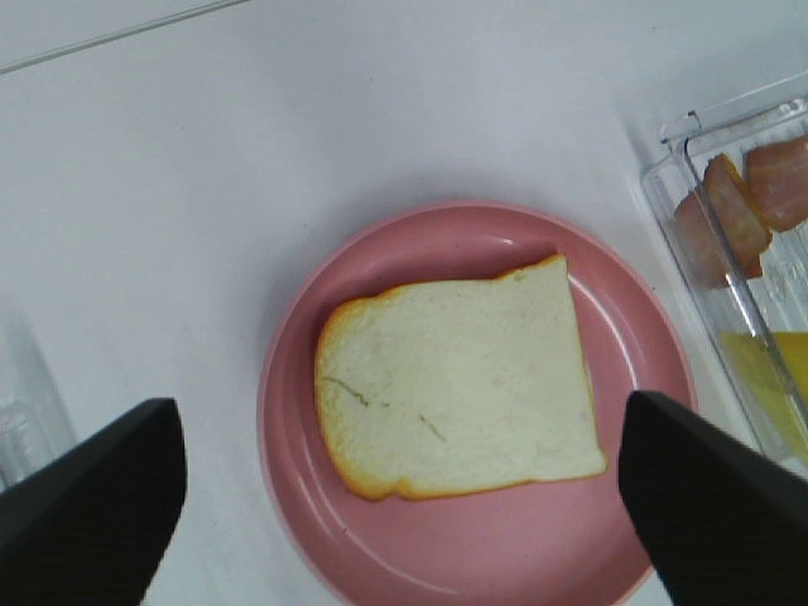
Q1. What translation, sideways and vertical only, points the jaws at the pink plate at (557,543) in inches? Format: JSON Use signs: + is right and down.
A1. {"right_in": 3.1, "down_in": 6.4}

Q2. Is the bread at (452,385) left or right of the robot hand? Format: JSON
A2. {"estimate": "right"}

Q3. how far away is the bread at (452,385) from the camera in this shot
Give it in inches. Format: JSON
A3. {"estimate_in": 11.7}

